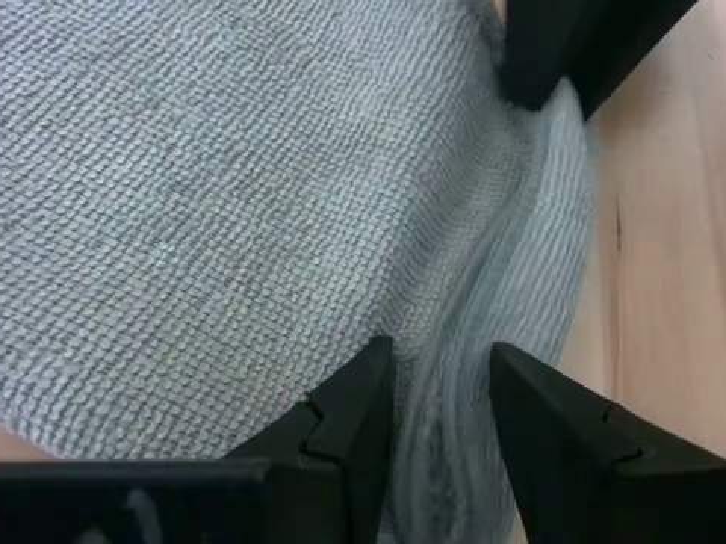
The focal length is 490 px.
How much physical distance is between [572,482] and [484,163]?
0.08 metres

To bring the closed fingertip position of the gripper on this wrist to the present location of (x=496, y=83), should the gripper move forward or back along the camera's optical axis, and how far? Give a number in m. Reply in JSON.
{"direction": "forward", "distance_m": 0.025}

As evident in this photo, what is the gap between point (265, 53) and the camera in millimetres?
121

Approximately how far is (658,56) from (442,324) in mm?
110

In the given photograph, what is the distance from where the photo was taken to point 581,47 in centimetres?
12.0

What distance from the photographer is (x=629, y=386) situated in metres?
0.11

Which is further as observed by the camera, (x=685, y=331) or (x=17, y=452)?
(x=685, y=331)

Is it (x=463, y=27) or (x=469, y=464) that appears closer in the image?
(x=469, y=464)

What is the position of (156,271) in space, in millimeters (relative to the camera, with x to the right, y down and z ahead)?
(-40, 0, 99)

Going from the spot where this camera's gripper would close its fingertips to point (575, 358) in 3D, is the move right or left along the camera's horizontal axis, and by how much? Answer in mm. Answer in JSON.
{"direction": "right", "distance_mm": 30}

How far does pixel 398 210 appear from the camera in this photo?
0.11 metres

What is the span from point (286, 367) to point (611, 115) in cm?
11.1

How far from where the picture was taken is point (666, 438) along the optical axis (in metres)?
0.06

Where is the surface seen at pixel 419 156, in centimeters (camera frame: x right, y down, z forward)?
(1.4, -2.8, 11.8)

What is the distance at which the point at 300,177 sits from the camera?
11.2 centimetres

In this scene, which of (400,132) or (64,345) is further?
(400,132)

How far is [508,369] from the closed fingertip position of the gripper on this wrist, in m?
0.02

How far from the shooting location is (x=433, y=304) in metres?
0.11

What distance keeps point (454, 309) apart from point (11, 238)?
8.9cm

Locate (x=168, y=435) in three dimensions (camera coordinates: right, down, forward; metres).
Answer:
(-0.035, 0.030, 0.091)

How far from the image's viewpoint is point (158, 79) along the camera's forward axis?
11.2 cm

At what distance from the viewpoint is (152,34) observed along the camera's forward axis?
11.3 cm

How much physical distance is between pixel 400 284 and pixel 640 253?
63mm

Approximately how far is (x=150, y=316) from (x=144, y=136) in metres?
0.04

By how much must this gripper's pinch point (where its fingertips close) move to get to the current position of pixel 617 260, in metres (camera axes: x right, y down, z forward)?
(0.045, -0.023, 0.009)
